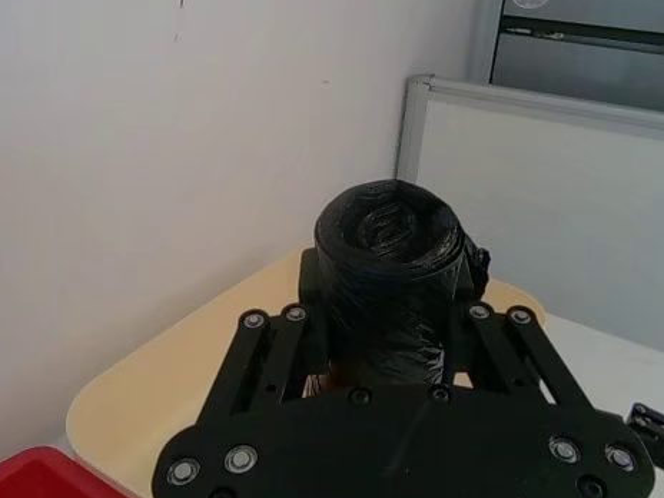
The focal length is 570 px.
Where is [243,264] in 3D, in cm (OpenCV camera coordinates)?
(-8.6, 1.4, 57.0)

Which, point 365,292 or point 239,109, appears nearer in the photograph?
point 365,292

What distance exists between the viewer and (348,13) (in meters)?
0.568

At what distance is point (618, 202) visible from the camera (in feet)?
2.406

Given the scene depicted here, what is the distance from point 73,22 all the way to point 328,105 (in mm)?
304

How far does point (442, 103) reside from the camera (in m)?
0.794

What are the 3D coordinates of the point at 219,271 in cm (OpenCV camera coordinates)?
(-10.3, 2.0, 53.6)

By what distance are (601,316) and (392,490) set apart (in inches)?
31.30

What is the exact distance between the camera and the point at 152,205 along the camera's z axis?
436mm

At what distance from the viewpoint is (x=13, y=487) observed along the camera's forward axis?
32.5 cm

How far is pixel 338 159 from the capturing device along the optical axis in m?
0.656

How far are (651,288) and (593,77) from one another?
42.3 cm

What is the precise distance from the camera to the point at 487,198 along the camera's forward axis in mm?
809

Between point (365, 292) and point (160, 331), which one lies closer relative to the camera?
point (365, 292)

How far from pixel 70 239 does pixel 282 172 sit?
22.7 centimetres

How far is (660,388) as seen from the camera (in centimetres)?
59.6

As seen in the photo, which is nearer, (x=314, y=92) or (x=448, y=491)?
(x=448, y=491)
